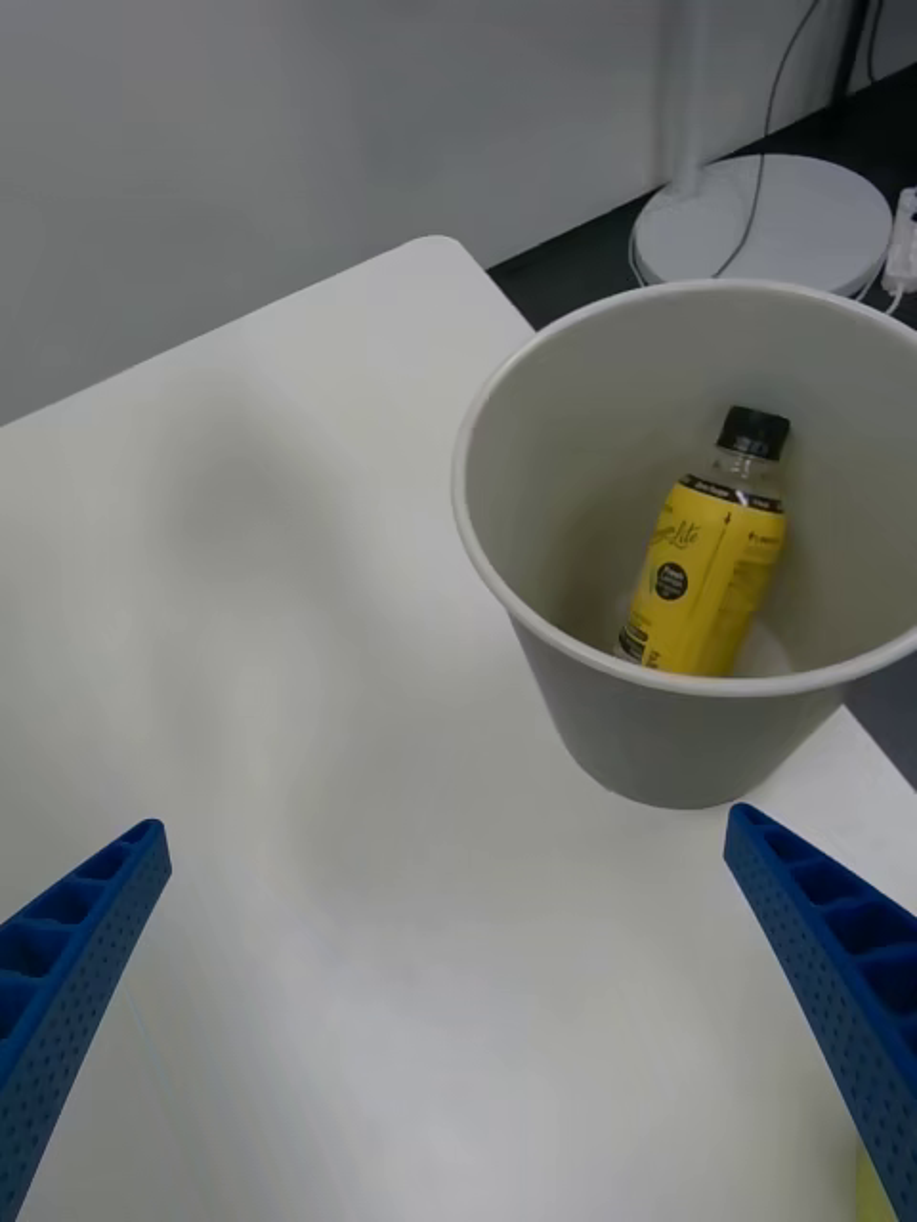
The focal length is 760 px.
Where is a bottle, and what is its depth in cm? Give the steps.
Location: (717, 545)
Endpoints: (658, 523), (774, 561)
Size in the image = √((774 - 658)² + (561 - 523)²) = 122 px
Real size ≈ 5.9 cm
Depth = focal length · real size / size in the image = 760 · 5.9 / 122 = 36.8 cm
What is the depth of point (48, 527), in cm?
66.8
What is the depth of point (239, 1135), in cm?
40.3
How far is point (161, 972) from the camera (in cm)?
45.3
